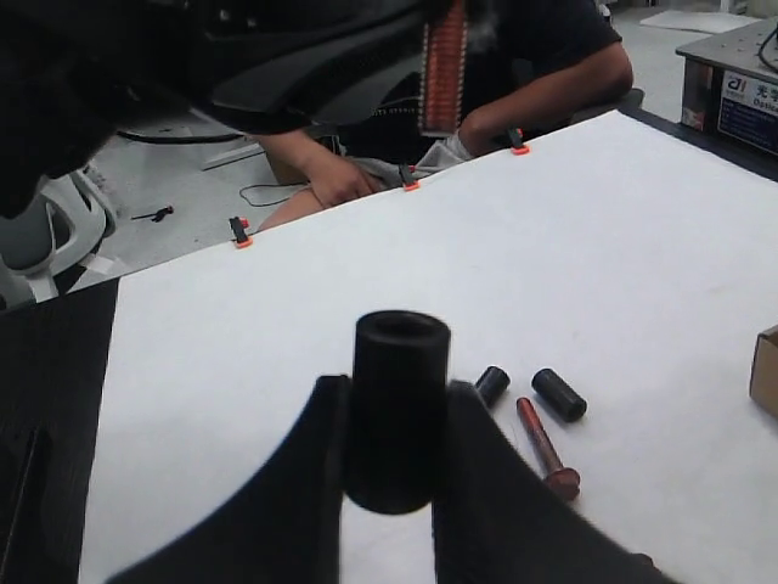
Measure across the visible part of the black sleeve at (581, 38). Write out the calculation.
Real span ≈ 15.7 cm
Endpoints: (511, 38), (620, 38)
Apparent span = 620 − 511 = 109 px
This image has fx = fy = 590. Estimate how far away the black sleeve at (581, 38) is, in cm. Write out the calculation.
Distance from the camera = focal length × real span / apparent span = 590 × 15.7 / 109 = 85.0 cm
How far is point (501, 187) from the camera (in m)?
0.621
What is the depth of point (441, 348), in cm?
10.8
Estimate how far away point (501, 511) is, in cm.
7.4
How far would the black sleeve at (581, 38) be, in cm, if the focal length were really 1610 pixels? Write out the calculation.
Distance from the camera = focal length × real span / apparent span = 1610 × 15.7 / 109 = 231.9 cm
